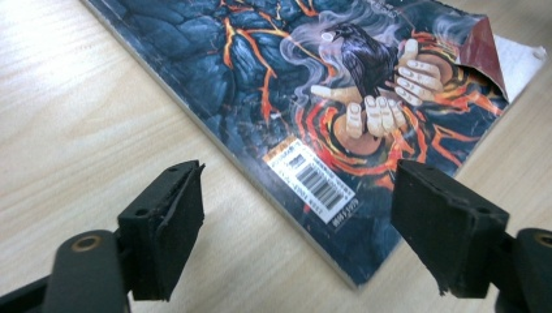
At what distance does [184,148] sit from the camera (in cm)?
13.3

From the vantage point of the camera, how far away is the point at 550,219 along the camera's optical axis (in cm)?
13.7

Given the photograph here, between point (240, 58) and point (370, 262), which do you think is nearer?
point (370, 262)

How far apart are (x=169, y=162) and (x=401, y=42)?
0.155 meters

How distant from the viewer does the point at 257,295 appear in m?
0.106

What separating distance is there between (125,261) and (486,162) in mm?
171

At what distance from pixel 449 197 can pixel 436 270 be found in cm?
2.0

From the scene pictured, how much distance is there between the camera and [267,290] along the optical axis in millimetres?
108

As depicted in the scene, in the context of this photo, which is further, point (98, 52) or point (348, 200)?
point (98, 52)

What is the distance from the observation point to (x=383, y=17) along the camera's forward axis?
188 mm

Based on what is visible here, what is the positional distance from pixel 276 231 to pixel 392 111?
8.6 centimetres

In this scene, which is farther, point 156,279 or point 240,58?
point 240,58

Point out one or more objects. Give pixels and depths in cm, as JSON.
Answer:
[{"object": "barcode", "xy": [313, 181], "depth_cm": 12.3}]

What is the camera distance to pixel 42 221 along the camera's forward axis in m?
0.110

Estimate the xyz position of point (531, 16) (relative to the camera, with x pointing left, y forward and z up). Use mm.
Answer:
(-204, 224, 112)

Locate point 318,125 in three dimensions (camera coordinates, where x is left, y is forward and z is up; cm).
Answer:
(-2.0, 13.7, 1.5)

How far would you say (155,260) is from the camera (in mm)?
63

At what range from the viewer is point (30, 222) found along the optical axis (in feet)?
0.358
